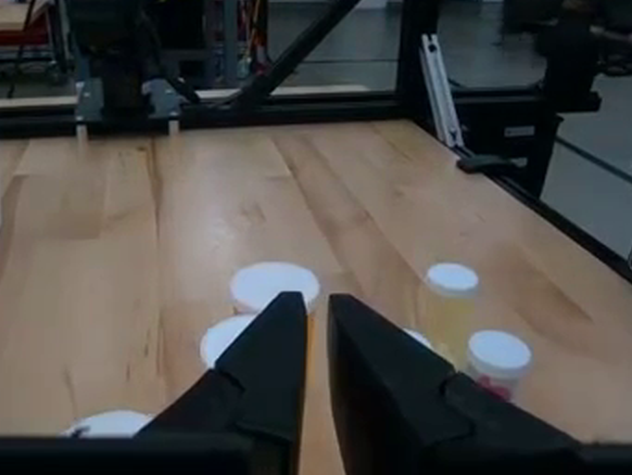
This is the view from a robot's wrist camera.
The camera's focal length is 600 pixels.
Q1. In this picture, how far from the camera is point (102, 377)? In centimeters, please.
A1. 32.7

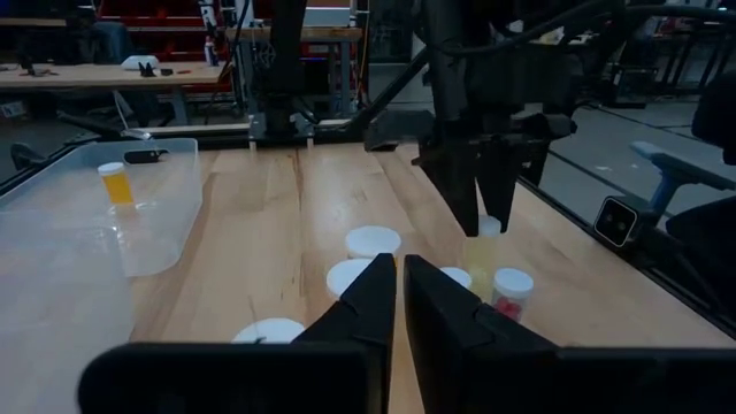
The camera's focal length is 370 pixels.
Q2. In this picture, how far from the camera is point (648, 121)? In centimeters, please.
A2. 369.7

